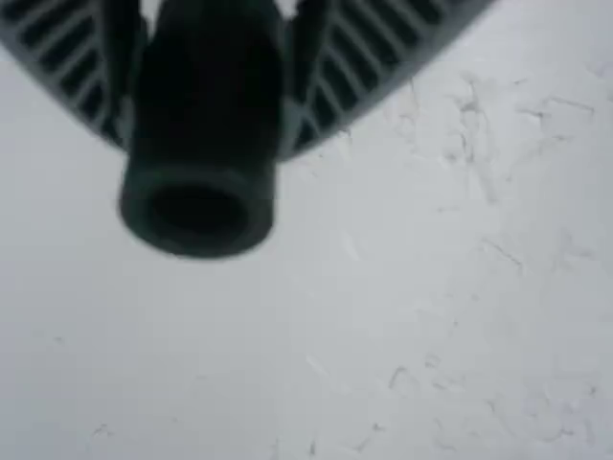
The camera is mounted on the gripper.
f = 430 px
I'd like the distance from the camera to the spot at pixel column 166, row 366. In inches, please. 9.2 inches
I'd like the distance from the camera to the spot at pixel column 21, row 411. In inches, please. 9.2 inches
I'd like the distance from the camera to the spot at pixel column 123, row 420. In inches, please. 9.2 inches
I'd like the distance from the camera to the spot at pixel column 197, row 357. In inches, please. 9.2 inches
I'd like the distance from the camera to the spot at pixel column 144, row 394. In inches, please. 9.2 inches
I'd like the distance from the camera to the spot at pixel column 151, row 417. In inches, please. 9.2 inches
